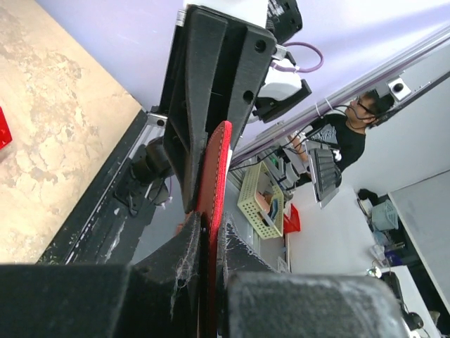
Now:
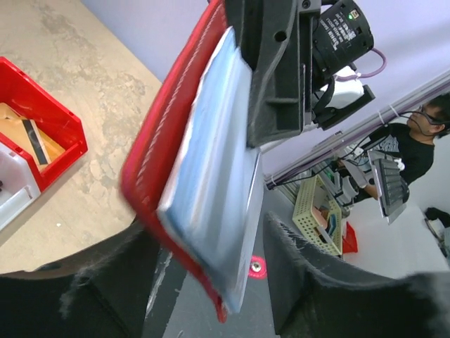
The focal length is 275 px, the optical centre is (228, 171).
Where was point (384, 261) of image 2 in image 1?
[322, 238]
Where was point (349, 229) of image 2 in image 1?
[293, 210]
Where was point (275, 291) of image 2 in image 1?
on the gripper
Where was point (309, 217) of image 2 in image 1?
[252, 203]
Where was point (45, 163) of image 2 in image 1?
out of view
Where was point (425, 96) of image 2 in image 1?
[354, 91]
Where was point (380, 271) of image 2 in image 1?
[319, 247]
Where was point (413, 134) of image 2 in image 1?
[349, 123]
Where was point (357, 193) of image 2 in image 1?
[299, 178]
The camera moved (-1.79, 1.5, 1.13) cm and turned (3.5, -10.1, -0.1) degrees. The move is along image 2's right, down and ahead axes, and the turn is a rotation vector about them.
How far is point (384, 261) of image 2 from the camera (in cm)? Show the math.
In image 1: (322, 238)
Lens distortion: small
Without the rotation = (322, 238) rotated by (-3.5, 10.1, 0.1) degrees = (382, 263)
Shift in x = 382 − 384 = -2 px, too small to triangulate
Depth by eye ≈ 282.9 cm
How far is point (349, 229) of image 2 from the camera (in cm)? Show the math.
In image 1: (293, 210)
Lens distortion: small
Without the rotation = (293, 210) rotated by (-3.5, 10.1, 0.1) degrees = (348, 230)
Shift in x = 348 − 349 = -1 px, too small to triangulate
Depth by eye ≈ 339.2 cm
